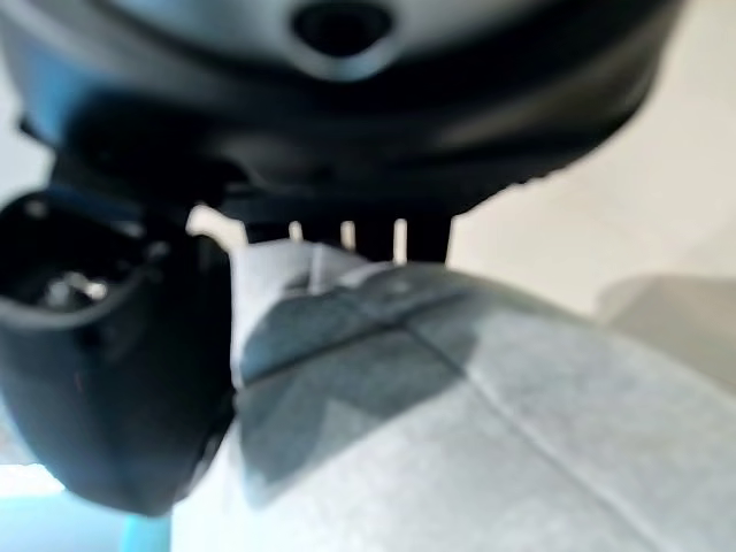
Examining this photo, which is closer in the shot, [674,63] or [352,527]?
[352,527]

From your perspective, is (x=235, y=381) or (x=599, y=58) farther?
(x=235, y=381)

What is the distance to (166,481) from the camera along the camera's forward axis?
0.07 m

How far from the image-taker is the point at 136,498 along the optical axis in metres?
0.07

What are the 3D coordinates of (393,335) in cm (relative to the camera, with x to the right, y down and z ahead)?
(0.7, 1.2, 8.7)

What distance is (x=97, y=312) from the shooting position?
0.05 meters

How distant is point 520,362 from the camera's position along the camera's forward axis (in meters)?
0.08

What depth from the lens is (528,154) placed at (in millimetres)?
62

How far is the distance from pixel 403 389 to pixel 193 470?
0.05 meters

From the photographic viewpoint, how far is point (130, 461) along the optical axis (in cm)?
6.4

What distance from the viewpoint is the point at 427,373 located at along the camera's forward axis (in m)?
0.08

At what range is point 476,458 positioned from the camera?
0.07 metres

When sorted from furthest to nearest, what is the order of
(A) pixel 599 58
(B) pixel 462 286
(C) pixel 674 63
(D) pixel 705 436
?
(C) pixel 674 63 → (B) pixel 462 286 → (D) pixel 705 436 → (A) pixel 599 58

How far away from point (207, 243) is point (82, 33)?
1.34 inches

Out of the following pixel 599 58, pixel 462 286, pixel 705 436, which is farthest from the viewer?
pixel 462 286

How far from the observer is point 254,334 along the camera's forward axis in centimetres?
9.2

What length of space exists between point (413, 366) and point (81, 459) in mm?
66

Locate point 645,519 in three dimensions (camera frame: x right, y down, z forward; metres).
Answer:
(0.049, 0.041, 0.060)

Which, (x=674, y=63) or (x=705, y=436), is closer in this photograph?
(x=705, y=436)

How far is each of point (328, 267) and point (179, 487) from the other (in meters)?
0.06

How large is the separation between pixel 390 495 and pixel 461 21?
78 millimetres

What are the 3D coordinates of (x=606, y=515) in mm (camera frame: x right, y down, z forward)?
(43, 41, 61)

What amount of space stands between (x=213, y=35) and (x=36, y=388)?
0.06 meters
